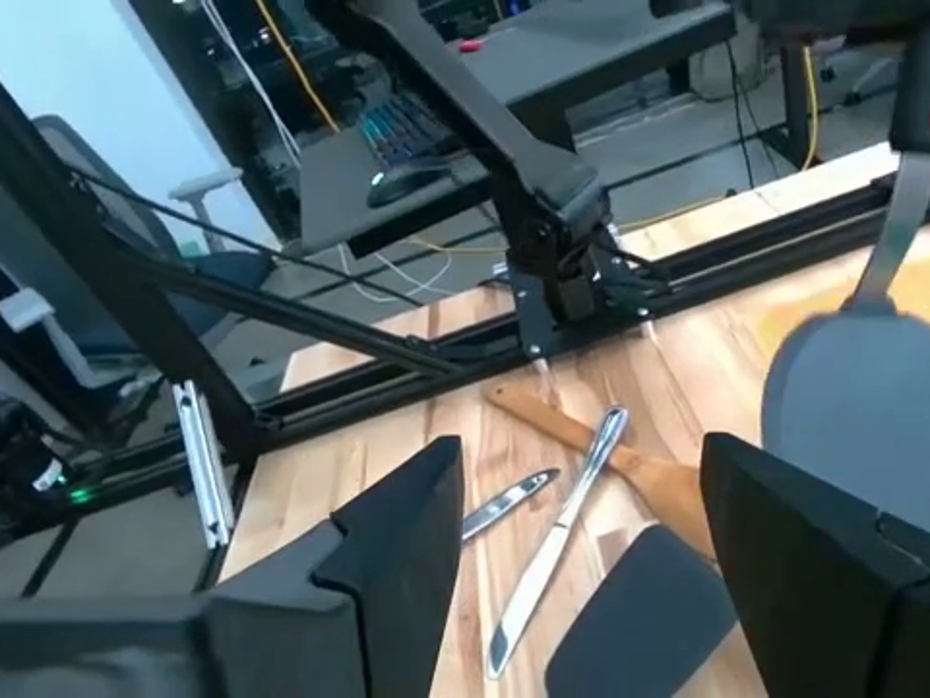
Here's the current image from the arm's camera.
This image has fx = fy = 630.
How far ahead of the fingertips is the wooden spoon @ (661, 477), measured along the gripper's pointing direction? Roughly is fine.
About 29 centimetres along the axis.
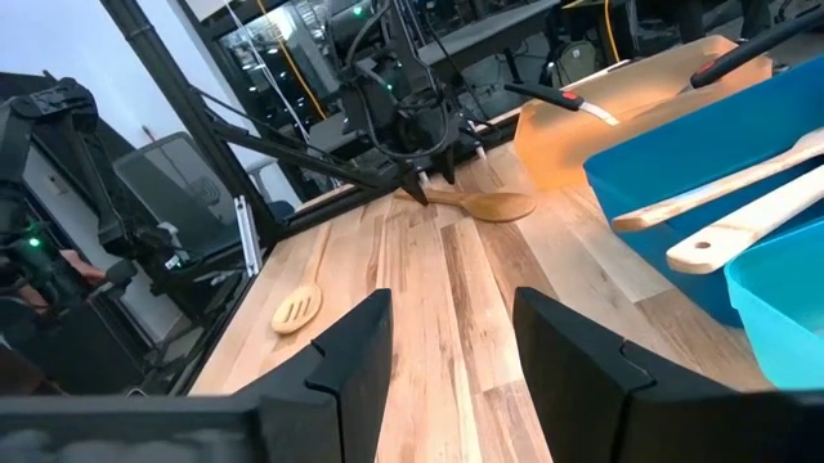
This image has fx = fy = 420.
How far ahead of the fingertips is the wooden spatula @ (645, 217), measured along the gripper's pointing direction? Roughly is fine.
About 13 centimetres along the axis.
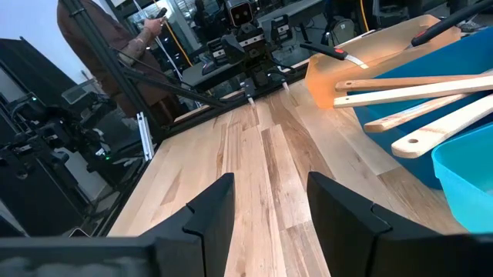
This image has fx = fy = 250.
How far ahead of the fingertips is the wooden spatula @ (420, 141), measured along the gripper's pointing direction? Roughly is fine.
About 10 centimetres along the axis.
